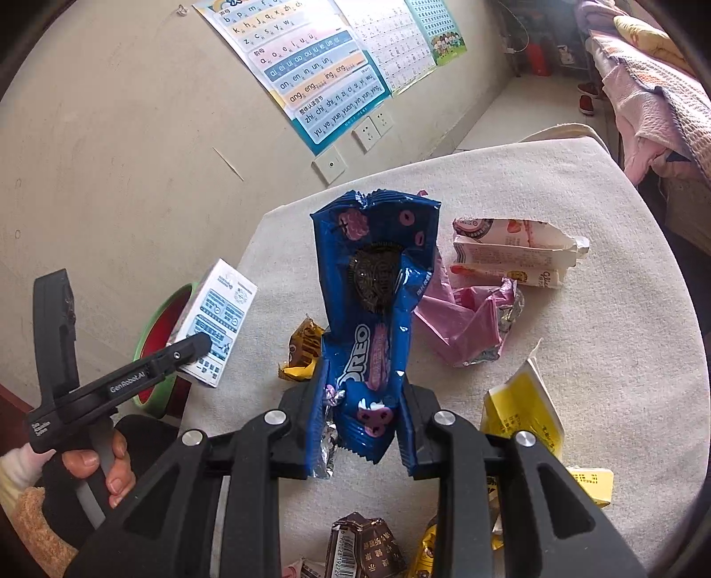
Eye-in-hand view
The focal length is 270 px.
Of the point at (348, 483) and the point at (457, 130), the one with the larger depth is the point at (457, 130).
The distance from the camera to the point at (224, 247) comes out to 59 cm.
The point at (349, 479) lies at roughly 16 cm from the camera.
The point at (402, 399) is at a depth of 9 cm.
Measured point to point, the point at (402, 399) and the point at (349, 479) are 12 cm apart.
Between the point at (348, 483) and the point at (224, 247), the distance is 59 cm.
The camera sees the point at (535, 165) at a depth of 23 cm.
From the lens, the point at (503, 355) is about 16 cm away.
